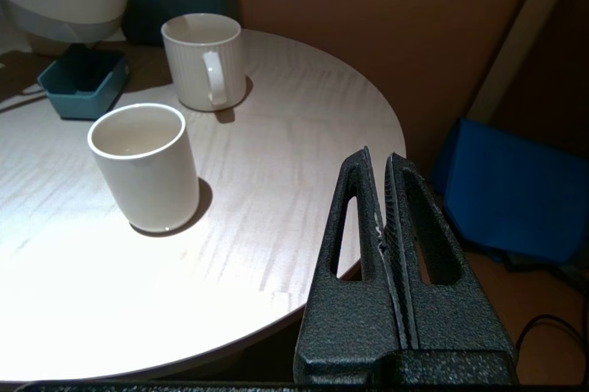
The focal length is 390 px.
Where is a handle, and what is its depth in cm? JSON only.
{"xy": [213, 64], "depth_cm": 45.1}
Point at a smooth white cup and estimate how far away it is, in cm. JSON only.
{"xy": [138, 136], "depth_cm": 34.6}
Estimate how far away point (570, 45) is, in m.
0.692
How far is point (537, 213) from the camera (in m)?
0.741
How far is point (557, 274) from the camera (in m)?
0.727
